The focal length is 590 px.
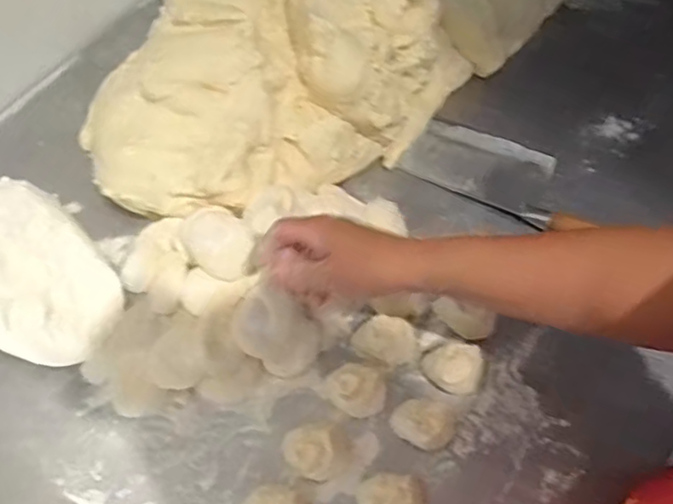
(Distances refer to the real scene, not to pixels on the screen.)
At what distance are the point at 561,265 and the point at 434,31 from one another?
14.28 inches

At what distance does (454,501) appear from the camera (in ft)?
1.714

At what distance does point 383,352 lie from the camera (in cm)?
55.4

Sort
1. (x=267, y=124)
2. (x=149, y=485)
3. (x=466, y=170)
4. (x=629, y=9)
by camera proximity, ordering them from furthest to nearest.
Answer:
(x=629, y=9)
(x=466, y=170)
(x=267, y=124)
(x=149, y=485)

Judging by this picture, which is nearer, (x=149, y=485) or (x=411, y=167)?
(x=149, y=485)

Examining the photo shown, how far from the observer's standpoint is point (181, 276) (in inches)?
22.82

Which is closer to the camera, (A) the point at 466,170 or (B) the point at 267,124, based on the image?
(B) the point at 267,124

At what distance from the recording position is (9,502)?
1.665 ft

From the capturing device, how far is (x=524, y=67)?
0.799m

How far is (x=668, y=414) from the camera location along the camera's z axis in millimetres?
570

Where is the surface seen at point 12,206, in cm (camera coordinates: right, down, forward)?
(-30.3, -4.3, 55.2)

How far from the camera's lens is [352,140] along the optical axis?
0.623 m

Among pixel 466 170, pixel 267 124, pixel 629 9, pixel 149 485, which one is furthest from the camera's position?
pixel 629 9

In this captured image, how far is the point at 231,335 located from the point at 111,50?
43.9cm

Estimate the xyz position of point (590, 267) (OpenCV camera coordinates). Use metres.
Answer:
(0.170, 0.011, 0.394)

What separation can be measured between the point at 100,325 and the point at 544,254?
1.333 ft

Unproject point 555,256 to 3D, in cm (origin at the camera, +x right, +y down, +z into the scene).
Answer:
(15.0, 0.3, 40.4)

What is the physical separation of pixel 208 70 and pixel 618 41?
573mm

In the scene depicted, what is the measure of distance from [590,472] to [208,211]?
1.388 feet

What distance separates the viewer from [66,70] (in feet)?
2.301

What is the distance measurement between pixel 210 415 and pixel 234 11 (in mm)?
400

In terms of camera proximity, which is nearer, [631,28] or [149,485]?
[149,485]

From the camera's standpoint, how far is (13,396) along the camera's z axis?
54.8 cm
